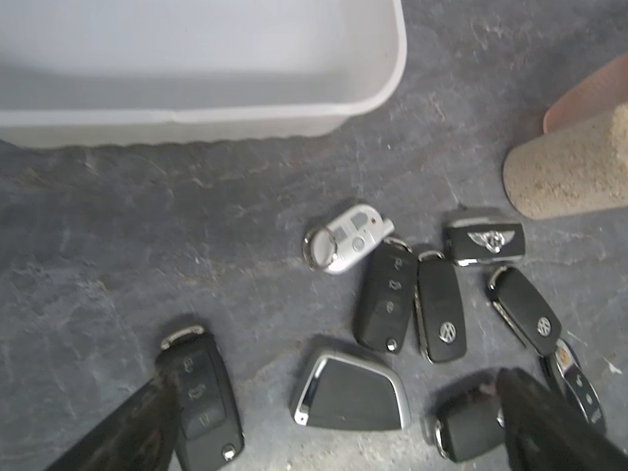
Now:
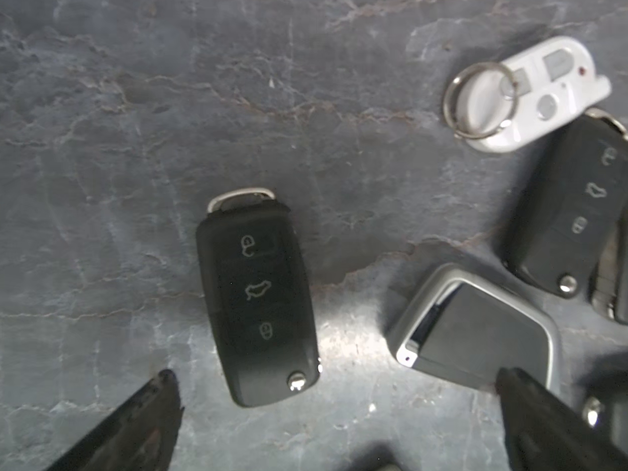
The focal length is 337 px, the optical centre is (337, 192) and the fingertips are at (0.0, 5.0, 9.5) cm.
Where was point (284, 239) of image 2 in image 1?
[212, 355]
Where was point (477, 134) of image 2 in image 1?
[321, 266]
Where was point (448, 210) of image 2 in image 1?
[318, 313]
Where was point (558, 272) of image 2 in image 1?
[385, 338]
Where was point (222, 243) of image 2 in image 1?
[172, 367]
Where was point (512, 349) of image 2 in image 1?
[369, 397]
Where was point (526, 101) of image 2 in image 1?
[344, 244]
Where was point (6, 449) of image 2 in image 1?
out of view
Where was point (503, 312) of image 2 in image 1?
[358, 372]
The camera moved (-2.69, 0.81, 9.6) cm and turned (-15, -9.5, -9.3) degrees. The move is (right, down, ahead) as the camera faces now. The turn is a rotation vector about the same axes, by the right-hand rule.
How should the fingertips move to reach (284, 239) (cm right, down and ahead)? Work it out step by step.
Match in image 1: (212, 355)
Lens distortion: small
Corrected for the turn = (212, 355) rotated by (15, 9.5, 9.3) degrees = (265, 237)
Shift in x = 265 − 284 = -19 px
Pixels from centre = 265 − 337 = -72 px
Depth = (focal length × move right − pixels from centre × move ahead) ÷ shift = (337 × (-2.69) − (-72) × 9.6) ÷ (-19) = (-906.53 − (-691.2)) ÷ (-19) = -215.33 ÷ (-19) = 11.3 cm
Right of the camera = (x − centre x) × depth ÷ focal length = (284 − 337) × 11.3 ÷ 337 = -1.8 cm
Down from the camera = (y − centre y) × depth ÷ focal length = (239 − 192) × 11.3 ÷ 337 = 1.6 cm
Offset = (right, down, depth) − fingertips = (-1.8, 1.6, 11.3) − (0.0, 5.0, 9.5) = (-1.8, -3.4, 1.8) cm
Is that point where the fingertips would close? no
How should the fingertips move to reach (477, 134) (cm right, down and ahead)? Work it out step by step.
Match in image 1: (321, 266)
Lens distortion: small
Corrected for the turn = (321, 266) rotated by (15, 9.5, 9.3) degrees = (372, 178)
Shift in x = 372 − 477 = -105 px
Pixels from centre = 372 − 337 = 35 px
Depth = (focal length × move right − pixels from centre × move ahead) ÷ shift = (337 × (-2.69) − 35 × 9.6) ÷ (-105) = (-906.53 − 336) ÷ (-105) = -1242.53 ÷ (-105) = 11.8 cm
Right of the camera = (x − centre x) × depth ÷ focal length = (477 − 337) × 11.8 ÷ 337 = 4.9 cm
Down from the camera = (y − centre y) × depth ÷ focal length = (134 − 192) × 11.8 ÷ 337 = -2.0 cm
Offset = (right, down, depth) − fingertips = (4.9, -2.0, 11.8) − (0.0, 5.0, 9.5) = (4.9, -7.0, 2.3) cm
Is that point where the fingertips would close? no
